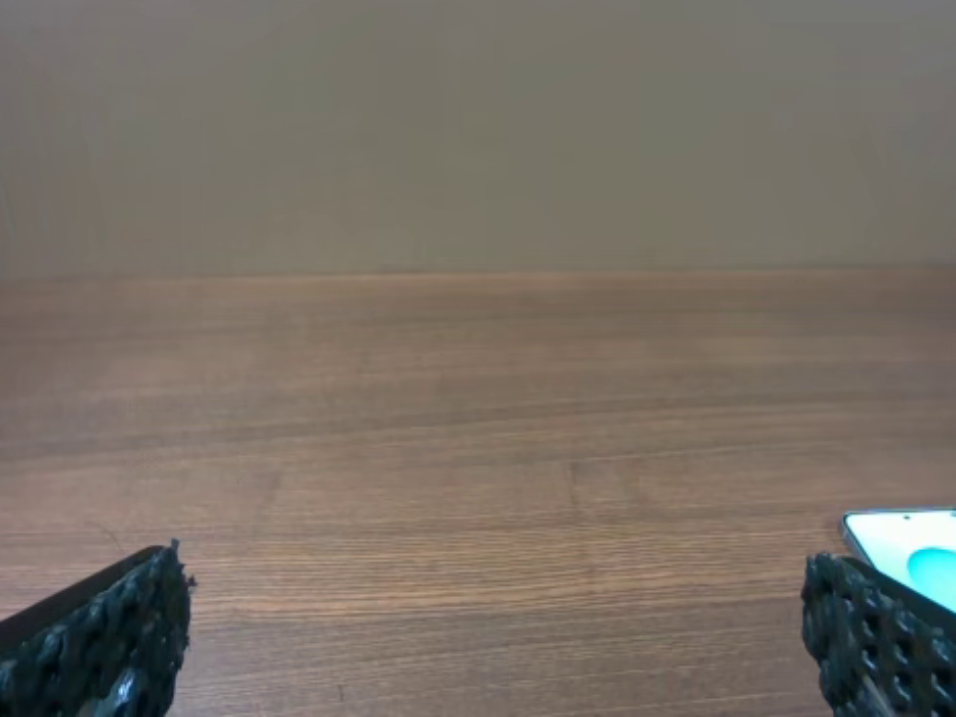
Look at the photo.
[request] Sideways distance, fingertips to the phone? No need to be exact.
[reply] Right by 21 centimetres
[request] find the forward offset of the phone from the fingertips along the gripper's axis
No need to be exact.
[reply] Approx. 18 centimetres
